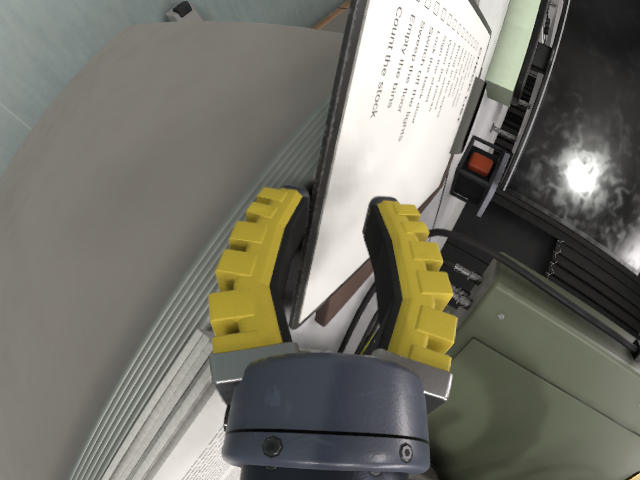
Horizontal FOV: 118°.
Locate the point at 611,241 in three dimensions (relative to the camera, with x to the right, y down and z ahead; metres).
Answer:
(0.571, 0.003, 0.421)

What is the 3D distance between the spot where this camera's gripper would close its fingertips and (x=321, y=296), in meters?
0.08

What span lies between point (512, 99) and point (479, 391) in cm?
52.1

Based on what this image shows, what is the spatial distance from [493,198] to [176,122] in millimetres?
2665

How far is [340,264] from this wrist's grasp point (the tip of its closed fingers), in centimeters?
7.5

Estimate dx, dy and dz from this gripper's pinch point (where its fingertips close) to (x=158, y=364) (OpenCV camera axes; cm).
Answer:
(-8.7, 6.4, 0.9)

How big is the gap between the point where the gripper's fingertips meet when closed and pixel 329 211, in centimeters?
2.2

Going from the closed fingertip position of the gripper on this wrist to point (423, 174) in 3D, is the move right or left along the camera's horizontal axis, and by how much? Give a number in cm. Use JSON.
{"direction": "right", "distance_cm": 9.0}

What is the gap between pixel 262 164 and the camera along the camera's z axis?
0.704 feet

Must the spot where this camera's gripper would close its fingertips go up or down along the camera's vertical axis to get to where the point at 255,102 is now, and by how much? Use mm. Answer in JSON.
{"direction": "up", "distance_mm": 115}

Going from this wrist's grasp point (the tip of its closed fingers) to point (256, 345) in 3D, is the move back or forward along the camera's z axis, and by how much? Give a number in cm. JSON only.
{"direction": "back", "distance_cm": 4.9}

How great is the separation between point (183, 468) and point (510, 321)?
1.037ft

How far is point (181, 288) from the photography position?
0.475ft

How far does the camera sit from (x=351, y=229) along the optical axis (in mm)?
179

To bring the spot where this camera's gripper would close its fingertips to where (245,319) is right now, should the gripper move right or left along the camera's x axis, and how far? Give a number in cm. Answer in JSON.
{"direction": "left", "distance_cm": 2.6}

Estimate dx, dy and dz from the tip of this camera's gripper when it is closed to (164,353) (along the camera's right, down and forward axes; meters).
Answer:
(-0.083, 0.058, 0.011)

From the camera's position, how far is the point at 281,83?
24.6cm

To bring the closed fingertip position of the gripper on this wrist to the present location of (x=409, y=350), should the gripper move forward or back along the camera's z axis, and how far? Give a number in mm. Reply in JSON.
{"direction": "back", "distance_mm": 47}

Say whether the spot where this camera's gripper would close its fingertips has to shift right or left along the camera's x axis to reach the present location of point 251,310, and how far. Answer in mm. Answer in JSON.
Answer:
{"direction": "left", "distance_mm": 25}

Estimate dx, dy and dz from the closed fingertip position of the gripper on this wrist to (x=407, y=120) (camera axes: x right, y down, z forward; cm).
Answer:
(4.5, -6.8, 4.6)
